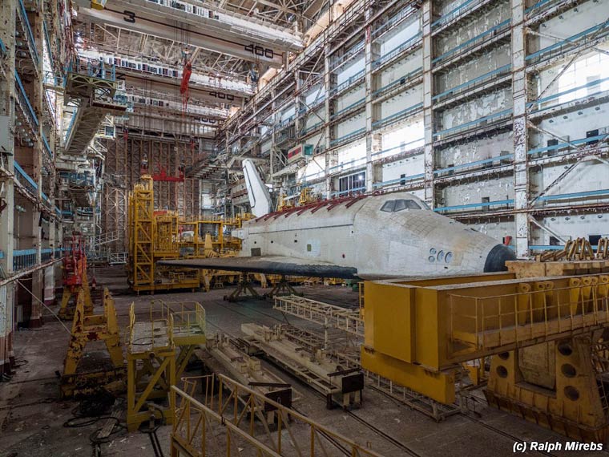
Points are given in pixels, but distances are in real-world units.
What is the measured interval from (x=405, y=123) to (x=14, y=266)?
60.7ft

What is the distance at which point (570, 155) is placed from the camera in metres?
12.5

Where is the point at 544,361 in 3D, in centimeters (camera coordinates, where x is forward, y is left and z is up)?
(558, -382, -212)

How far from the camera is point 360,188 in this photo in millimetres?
22734

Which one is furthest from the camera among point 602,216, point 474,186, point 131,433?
point 474,186

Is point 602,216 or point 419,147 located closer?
point 602,216

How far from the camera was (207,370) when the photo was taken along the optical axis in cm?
781

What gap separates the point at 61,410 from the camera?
6215 mm

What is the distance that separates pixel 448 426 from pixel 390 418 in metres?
0.86

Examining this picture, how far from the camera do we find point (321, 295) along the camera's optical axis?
18.7m

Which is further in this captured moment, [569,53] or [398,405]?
[569,53]

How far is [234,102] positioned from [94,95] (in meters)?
32.3

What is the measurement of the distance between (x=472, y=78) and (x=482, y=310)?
53.7 feet

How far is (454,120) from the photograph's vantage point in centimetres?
1731

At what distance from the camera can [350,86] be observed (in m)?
23.8

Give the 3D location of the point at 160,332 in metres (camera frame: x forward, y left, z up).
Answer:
(7.11, 2.92, -2.11)

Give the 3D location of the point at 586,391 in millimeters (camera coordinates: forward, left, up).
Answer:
(4785, -3855, -2225)

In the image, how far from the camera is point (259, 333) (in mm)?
9062

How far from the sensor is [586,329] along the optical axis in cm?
456

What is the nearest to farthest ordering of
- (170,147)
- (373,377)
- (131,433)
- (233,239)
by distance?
(131,433)
(373,377)
(233,239)
(170,147)

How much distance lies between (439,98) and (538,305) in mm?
15575

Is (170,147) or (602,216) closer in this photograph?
(602,216)

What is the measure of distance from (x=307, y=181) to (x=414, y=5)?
13.8 meters
